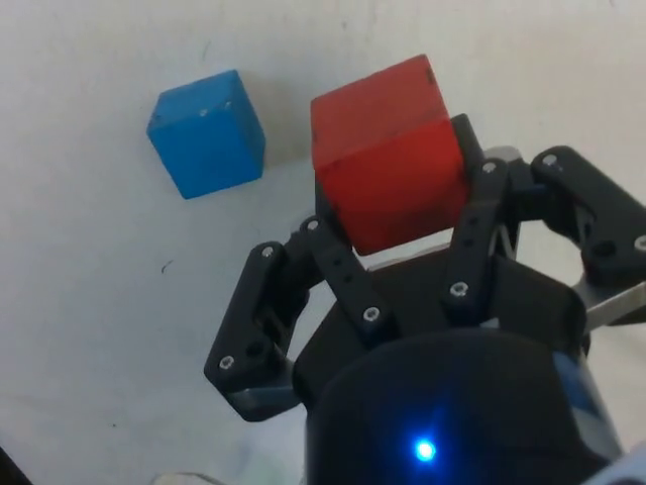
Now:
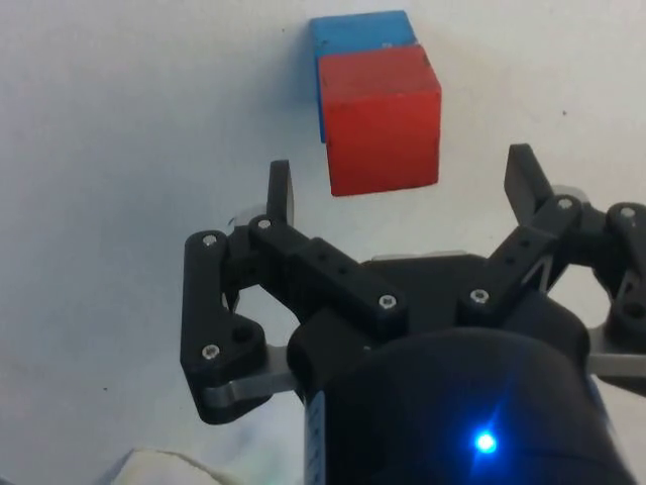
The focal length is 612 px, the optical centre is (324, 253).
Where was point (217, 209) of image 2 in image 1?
[144, 263]
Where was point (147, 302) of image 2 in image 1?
[118, 349]
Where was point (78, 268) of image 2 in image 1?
[51, 330]
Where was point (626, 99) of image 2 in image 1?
[473, 98]
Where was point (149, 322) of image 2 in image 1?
[127, 366]
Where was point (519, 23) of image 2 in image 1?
[340, 57]
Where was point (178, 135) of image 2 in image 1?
[87, 209]
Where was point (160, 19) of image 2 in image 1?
[37, 122]
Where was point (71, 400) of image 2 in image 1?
[88, 439]
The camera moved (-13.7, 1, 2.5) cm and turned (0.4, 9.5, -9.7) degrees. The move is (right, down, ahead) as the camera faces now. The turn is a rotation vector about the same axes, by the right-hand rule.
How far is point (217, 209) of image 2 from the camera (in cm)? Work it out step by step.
Match in image 1: (144, 263)
Lens distortion: small
Without the rotation = (144, 263) rotated by (-0.4, -9.5, 9.7) degrees = (28, 227)
Shift in x = 28 - 217 = -189 px
Pixels from centre = 28 - 324 = -296 px
Depth = (focal length · move right - pixels from centre · move ahead) / shift = (612 · (-13.7) - (-296) · 2.5) / (-189) = (-8384.4 - (-740)) / (-189) = -7644.4 / (-189) = 40.4 cm
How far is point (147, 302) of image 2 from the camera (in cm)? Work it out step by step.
Match in image 1: (118, 349)
Lens distortion: small
Without the rotation = (118, 349) rotated by (-0.4, -9.5, 9.7) degrees = (-18, 313)
Shift in x = -18 - 147 = -165 px
Pixels from centre = -18 - 324 = -342 px
Depth = (focal length · move right - pixels from centre · move ahead) / shift = (612 · (-13.7) - (-342) · 2.5) / (-165) = (-8384.4 - (-855)) / (-165) = -7529.4 / (-165) = 45.6 cm
